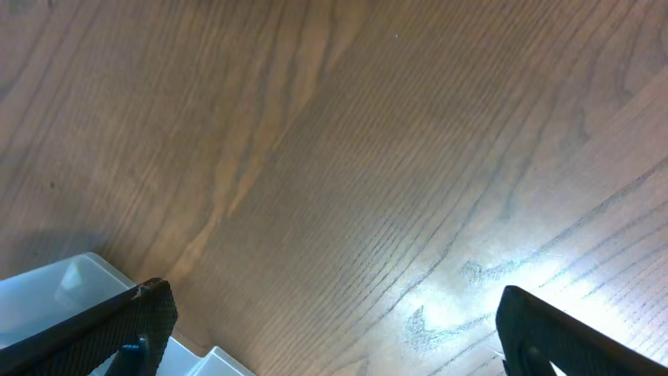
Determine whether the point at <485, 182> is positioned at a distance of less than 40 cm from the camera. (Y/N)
Y
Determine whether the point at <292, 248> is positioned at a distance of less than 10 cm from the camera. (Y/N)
N
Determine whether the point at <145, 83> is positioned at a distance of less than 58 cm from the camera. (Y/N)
Y
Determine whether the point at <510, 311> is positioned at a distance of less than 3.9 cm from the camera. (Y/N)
N
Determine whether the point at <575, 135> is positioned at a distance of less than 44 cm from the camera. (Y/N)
Y
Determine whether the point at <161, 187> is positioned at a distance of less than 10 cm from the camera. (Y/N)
N
